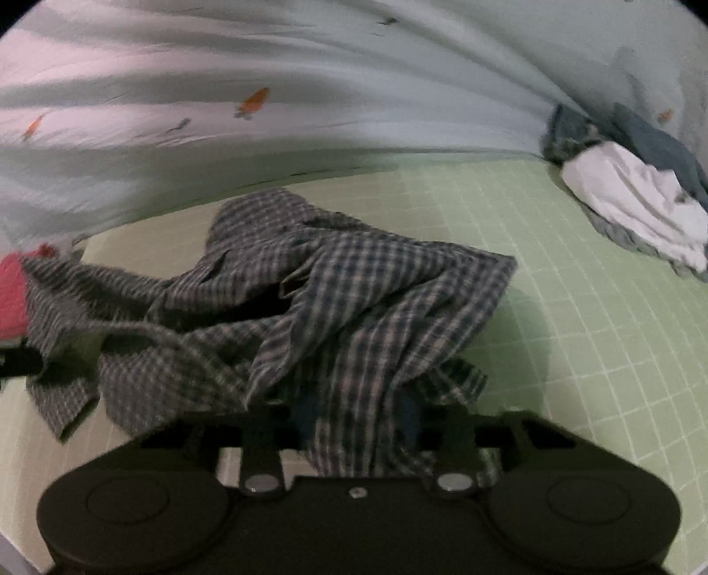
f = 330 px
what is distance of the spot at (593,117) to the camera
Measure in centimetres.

45.8 centimetres, roughly.

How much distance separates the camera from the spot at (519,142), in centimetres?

About 50.8 centimetres.

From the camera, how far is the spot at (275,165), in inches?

Looks like 20.5 inches.

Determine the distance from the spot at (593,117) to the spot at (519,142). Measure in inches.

About 8.2 inches, straight-line.

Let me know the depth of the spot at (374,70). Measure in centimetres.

Around 42.6 centimetres.

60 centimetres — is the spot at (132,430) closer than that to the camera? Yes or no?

yes

